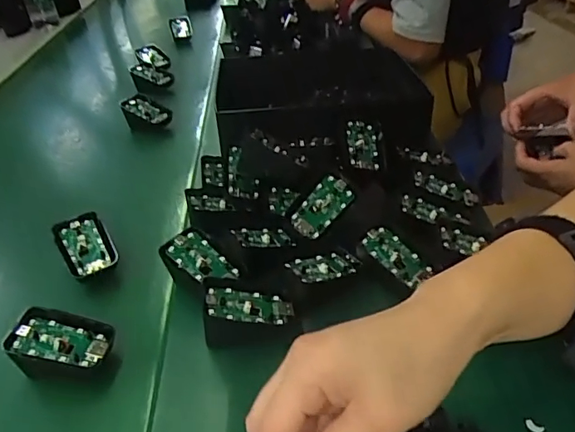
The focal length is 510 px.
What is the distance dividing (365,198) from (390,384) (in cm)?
24.9

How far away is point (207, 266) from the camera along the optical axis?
417 mm

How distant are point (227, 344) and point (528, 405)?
205mm

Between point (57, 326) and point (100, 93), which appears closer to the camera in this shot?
point (57, 326)

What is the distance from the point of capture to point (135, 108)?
2.281 feet

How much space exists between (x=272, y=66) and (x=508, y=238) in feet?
1.43

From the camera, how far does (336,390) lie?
0.24m

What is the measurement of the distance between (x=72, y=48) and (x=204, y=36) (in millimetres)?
371

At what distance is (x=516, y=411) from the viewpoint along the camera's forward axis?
0.32 metres

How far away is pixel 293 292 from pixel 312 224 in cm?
7.6

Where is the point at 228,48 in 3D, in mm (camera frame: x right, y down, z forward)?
(-98, -277, 849)

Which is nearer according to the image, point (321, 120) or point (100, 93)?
point (321, 120)

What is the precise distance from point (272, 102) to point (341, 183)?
0.26 meters

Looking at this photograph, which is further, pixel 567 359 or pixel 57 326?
pixel 57 326

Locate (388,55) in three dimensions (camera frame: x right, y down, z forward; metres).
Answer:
(0.131, -0.208, 0.665)

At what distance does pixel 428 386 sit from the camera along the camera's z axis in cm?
23.9

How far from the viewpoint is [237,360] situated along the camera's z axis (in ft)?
1.20

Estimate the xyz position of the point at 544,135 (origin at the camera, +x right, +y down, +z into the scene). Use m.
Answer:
(0.368, -0.115, 0.735)

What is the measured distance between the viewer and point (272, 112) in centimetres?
52.5

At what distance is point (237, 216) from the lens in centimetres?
46.5

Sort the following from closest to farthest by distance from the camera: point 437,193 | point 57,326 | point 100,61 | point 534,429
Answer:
point 534,429 → point 57,326 → point 437,193 → point 100,61

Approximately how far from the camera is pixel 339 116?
533mm

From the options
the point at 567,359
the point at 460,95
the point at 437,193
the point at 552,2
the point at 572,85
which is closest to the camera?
the point at 567,359
